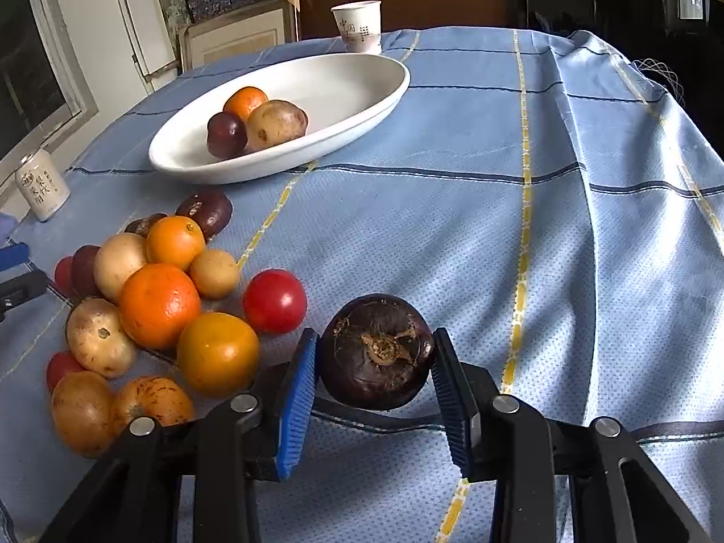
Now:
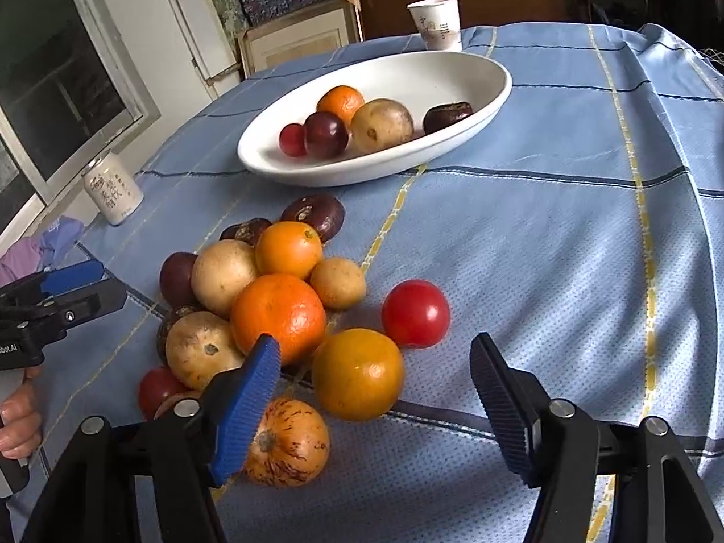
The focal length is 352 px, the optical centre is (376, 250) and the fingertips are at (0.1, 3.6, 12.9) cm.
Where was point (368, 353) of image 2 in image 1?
[220, 334]
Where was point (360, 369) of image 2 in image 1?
[210, 348]
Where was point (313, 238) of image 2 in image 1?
[195, 231]
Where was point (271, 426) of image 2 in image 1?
[141, 400]
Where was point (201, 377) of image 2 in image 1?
[94, 358]
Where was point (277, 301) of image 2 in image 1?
[154, 288]
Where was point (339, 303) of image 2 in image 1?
[214, 291]
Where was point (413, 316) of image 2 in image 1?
[269, 302]
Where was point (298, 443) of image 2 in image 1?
[161, 416]
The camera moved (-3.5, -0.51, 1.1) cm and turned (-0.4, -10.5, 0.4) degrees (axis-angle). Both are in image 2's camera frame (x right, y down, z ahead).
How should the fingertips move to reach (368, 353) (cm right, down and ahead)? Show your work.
Same point in image 1: (220, 334)
Lens distortion: too large to triangulate
Estimated depth ≈ 12.6 cm
Right of the camera = (x - centre x) × depth / focal length = (368 - 376) × 12.6 / 352 = -0.3 cm
Down from the camera = (y - centre y) × depth / focal length = (353 - 250) × 12.6 / 352 = 3.7 cm
From the fingertips = (right, down, depth) - fingertips = (-0.3, 3.7, 12.6) - (0.1, 3.6, 12.9) = (-0.4, 0.1, -0.3) cm
Would the fingertips close on that exact spot? yes
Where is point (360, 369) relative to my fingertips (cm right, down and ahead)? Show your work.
Same point in image 1: (210, 348)
Lens distortion: too large to triangulate
Estimated depth ≈ 12.2 cm
Right of the camera ≈ -0.6 cm
Down from the camera ≈ 4.3 cm
From the fingertips = (right, down, depth) - fingertips = (-0.6, 4.3, 12.2) - (0.1, 3.6, 12.9) = (-0.7, 0.7, -0.7) cm
Would the fingertips close on that exact spot? yes
